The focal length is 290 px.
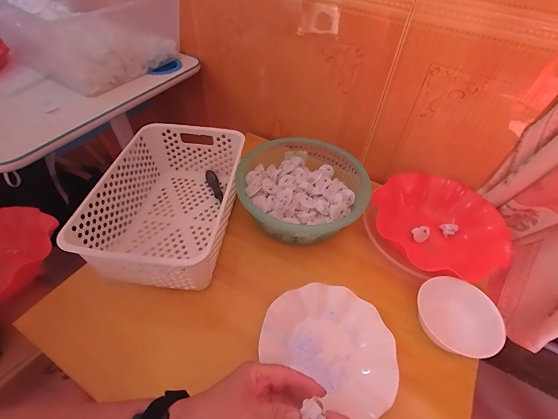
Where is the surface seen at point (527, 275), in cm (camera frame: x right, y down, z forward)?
(47.2, 12.5, 55.8)

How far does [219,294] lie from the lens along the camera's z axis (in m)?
0.542

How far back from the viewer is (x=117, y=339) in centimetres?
50.3

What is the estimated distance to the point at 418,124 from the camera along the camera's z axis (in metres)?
0.551

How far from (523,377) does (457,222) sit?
639mm

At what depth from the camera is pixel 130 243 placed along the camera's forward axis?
531mm

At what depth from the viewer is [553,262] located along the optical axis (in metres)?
0.524

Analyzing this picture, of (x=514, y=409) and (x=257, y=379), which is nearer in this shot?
(x=257, y=379)

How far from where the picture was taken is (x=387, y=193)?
60.0cm

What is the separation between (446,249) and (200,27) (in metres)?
0.683

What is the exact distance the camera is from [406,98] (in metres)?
0.530

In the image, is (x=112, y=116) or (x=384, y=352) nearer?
(x=384, y=352)

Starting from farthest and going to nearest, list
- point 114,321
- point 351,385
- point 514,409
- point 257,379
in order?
point 514,409 > point 114,321 > point 351,385 > point 257,379

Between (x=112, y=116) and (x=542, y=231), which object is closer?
(x=542, y=231)

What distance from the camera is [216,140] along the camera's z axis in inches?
23.55

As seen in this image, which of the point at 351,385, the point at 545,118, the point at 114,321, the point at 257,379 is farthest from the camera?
the point at 114,321

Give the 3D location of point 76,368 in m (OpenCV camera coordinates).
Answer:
(-0.327, 0.258, 0.476)

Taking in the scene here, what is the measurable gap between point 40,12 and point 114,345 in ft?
2.184

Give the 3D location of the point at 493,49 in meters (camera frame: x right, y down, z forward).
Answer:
(0.312, -0.233, 0.428)

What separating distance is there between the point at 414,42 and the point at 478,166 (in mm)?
253

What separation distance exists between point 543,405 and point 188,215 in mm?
1082

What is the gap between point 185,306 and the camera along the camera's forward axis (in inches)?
20.93

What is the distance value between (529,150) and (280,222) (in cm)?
41.3
